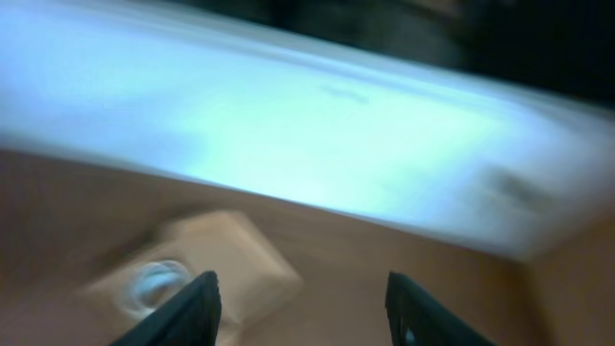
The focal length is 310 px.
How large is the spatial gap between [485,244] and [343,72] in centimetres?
58.2

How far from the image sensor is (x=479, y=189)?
65.2 cm

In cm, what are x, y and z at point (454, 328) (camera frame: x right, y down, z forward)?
(2.9, 3.1, 6.1)

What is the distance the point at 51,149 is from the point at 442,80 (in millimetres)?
861

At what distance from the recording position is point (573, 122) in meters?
0.52

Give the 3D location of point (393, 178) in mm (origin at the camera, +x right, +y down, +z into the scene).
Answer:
(191, 14, 673)

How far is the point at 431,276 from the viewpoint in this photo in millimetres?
724

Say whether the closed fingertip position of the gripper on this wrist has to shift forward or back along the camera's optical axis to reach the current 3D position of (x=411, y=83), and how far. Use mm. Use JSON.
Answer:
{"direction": "forward", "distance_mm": 423}

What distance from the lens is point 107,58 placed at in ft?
1.93

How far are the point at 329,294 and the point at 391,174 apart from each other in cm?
28.3

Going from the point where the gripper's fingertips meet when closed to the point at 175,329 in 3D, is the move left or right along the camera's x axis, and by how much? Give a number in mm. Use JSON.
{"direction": "left", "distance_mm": 26}

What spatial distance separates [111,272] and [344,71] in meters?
0.56

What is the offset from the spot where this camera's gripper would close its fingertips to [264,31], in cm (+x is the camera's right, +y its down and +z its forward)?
(-6.6, -26.7, 41.9)

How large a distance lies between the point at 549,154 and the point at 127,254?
2.679 feet

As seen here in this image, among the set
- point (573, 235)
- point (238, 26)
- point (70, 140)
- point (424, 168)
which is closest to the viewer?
point (238, 26)

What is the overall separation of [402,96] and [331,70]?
5.12 inches

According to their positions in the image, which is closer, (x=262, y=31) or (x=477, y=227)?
(x=262, y=31)

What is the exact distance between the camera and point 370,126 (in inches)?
23.23

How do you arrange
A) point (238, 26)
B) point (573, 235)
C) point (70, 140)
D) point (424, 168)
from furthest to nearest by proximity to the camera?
point (70, 140) > point (573, 235) > point (424, 168) > point (238, 26)

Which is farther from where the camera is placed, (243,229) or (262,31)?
(243,229)

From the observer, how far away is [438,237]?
0.79 m

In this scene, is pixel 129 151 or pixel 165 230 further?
pixel 129 151

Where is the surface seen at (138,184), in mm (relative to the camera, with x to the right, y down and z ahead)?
(-386, 28, 721)

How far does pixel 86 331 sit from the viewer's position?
0.51 m

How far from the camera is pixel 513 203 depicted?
2.168 ft

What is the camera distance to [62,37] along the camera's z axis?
57.5 cm

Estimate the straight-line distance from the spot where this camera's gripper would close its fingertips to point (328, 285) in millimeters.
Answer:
598
